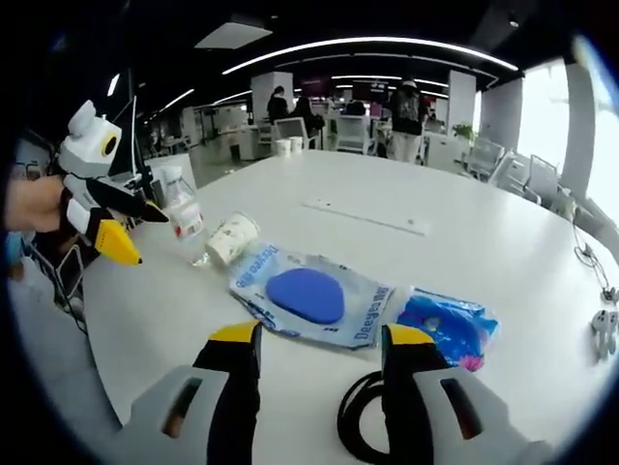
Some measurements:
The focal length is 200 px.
Length of the straight line joining point x=481, y=192 and point x=223, y=190 (centimeters)? Round it. Number only. 94
Give me the direct distance from point x=375, y=207 to point x=279, y=165. (in centimeters) Round it. Number only. 52
How far back from the lens is point x=338, y=136 (centimeters)? Round it. Number only. 283
camera to point x=223, y=190 distance pls
(in centimeters) Round it. Number only. 62
